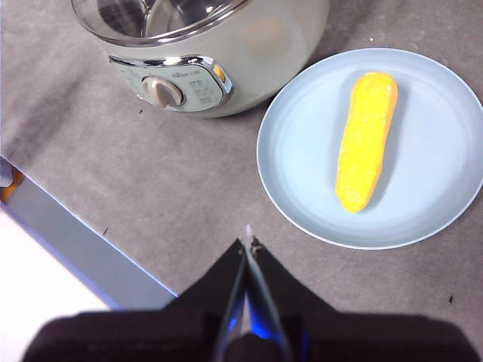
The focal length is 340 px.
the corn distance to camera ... 297 mm
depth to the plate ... 305 mm
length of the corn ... 131 mm
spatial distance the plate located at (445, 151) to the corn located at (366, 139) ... 74 mm
